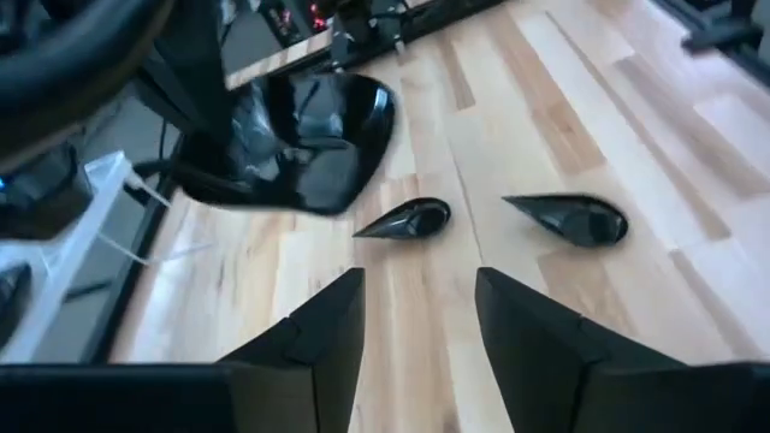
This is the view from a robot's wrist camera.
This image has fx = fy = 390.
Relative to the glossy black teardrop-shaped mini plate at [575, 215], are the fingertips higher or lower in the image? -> The fingertips are lower in the image.
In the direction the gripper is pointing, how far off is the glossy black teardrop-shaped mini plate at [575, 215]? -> About 21.2 centimetres.
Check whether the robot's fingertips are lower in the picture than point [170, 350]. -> No.
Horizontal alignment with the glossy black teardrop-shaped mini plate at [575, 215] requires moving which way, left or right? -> Confirmed: right.
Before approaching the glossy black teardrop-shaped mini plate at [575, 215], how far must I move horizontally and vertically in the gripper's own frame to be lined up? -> Shift 14.7 centimetres right and 5.2 centimetres down.
